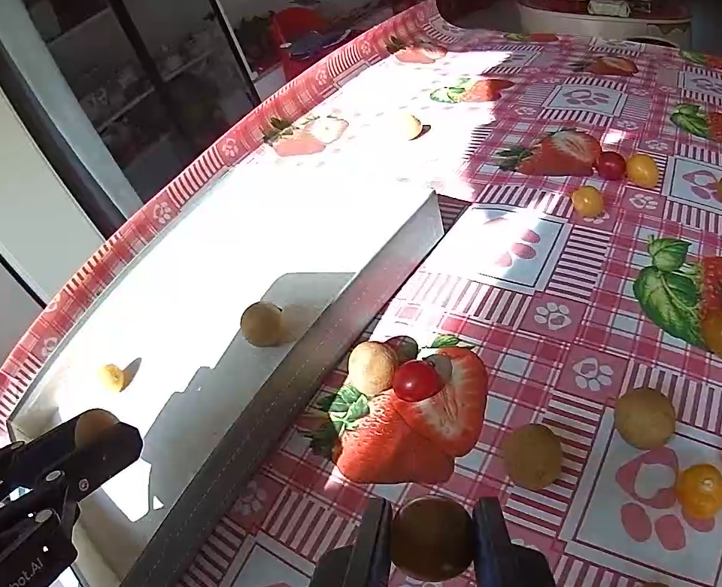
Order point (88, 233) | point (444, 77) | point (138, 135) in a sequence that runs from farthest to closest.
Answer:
point (138, 135), point (88, 233), point (444, 77)

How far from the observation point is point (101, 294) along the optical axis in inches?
12.75

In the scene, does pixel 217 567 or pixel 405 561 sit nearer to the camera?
pixel 405 561

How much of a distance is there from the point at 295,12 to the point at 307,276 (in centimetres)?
222.6

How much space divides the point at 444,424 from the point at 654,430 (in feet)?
0.302

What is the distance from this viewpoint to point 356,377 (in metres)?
0.213

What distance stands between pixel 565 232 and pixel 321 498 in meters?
0.205

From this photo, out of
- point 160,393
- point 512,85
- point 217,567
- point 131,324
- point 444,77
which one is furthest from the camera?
point 444,77

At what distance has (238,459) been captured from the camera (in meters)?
0.200

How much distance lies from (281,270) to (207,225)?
11.5cm

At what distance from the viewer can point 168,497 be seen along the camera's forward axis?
0.704 feet

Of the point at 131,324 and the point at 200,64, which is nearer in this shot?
the point at 131,324

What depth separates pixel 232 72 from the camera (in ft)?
6.500

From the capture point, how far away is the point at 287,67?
6.744ft

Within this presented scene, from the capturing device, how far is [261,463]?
0.213 metres

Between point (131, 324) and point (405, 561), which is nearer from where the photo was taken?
point (405, 561)

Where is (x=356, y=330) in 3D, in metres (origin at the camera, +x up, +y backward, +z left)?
(-0.020, -0.247, 0.003)

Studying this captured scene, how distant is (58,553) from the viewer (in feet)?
0.352

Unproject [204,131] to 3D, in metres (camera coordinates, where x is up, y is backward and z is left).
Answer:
(0.760, -1.946, 0.715)

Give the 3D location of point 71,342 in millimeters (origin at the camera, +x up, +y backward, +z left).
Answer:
(-24, -308, 226)

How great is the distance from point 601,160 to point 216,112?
2031mm

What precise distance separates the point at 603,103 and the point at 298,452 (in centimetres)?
39.9

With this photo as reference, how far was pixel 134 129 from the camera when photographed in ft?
5.481
